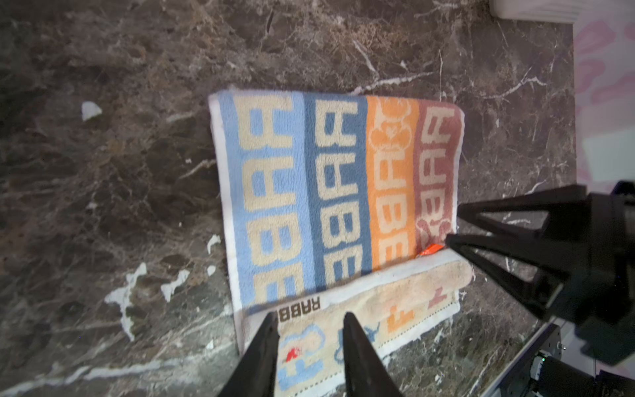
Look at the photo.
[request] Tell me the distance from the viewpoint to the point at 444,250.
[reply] 24.8 centimetres
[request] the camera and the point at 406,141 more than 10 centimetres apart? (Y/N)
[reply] Y
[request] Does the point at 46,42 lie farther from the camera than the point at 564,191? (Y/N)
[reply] N
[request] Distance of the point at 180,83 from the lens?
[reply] 14.8 centimetres
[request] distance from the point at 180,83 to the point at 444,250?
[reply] 28.6 centimetres
